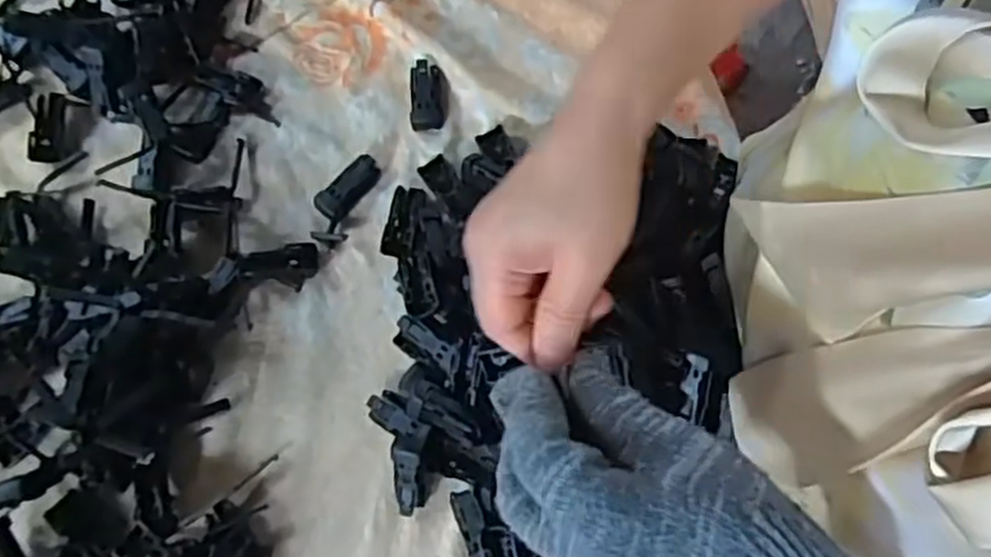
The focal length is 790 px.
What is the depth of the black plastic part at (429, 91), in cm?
53.7
